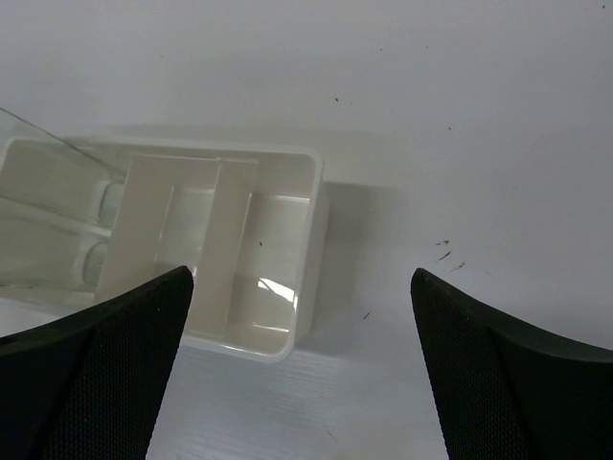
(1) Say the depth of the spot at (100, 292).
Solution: ~30.1 centimetres
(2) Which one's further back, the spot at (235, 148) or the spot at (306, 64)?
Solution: The spot at (306, 64)
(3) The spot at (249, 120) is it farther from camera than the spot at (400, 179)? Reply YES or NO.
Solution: YES
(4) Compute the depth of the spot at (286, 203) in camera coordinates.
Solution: ~34.5 centimetres
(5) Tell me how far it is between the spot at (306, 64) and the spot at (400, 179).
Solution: ~15.7 centimetres
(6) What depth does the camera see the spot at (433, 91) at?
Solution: ~34.0 centimetres
